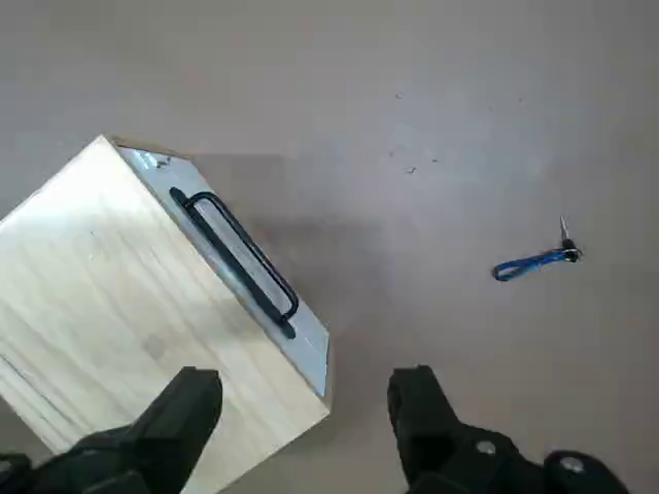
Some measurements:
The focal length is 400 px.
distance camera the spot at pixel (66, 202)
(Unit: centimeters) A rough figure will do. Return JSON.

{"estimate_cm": 37}

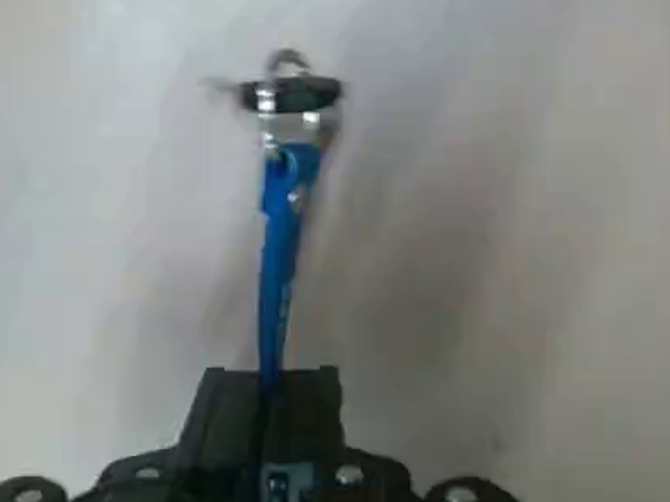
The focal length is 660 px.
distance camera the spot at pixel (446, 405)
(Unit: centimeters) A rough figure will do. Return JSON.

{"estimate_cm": 24}

